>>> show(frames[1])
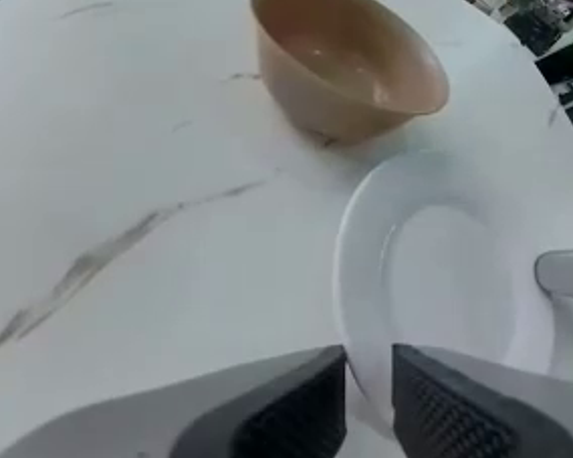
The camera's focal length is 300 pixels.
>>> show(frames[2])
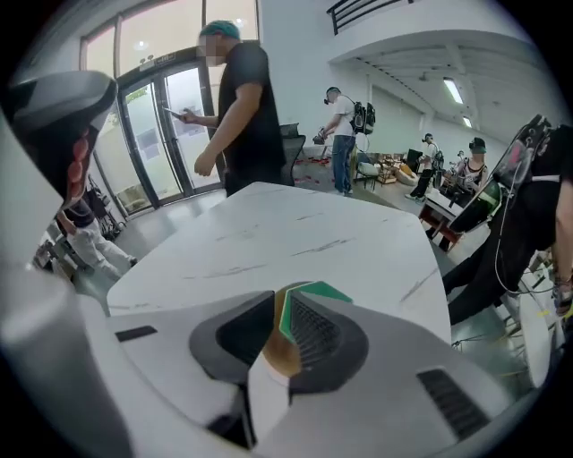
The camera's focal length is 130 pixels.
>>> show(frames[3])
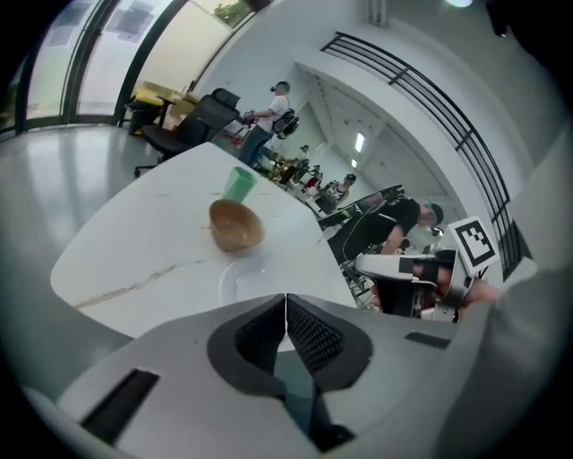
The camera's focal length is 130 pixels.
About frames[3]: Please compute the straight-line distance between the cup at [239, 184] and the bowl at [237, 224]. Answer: Straight line: 8.9 cm.
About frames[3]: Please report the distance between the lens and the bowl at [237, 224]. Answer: The bowl at [237, 224] sits about 29.7 cm away.
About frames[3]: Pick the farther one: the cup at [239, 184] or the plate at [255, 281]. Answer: The more distant is the cup.
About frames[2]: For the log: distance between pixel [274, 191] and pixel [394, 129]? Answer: Close to 457.0 cm.
